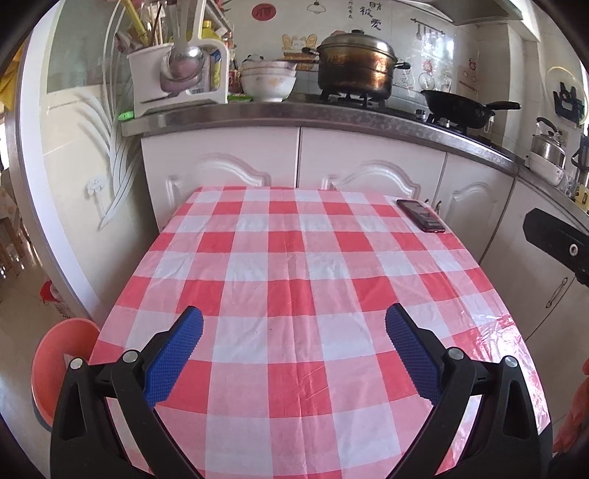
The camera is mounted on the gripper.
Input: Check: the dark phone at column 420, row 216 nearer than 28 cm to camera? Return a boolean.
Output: False
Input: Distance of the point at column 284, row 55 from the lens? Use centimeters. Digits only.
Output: 71.5
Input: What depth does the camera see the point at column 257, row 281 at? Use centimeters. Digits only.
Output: 28.3
